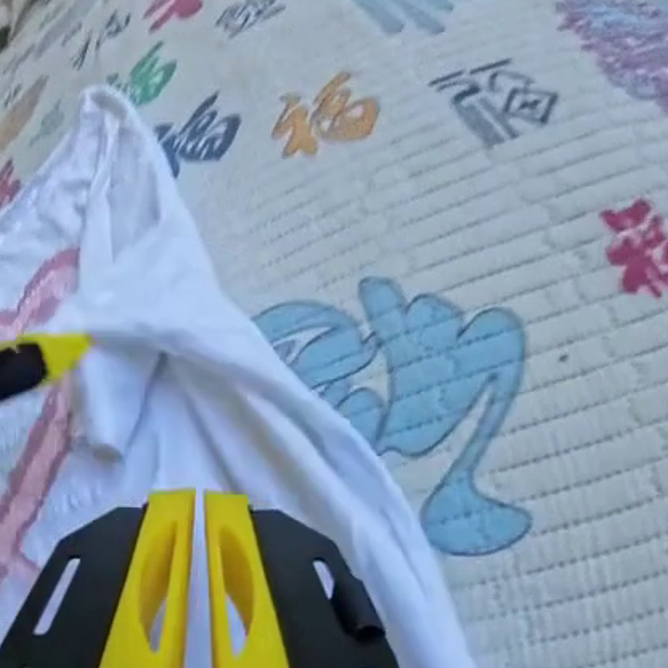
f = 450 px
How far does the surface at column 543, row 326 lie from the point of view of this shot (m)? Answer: It's roughly 0.198 meters from the lens.
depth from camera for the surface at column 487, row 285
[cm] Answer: 21.3 centimeters from the camera.
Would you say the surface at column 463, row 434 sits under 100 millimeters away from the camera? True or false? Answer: false
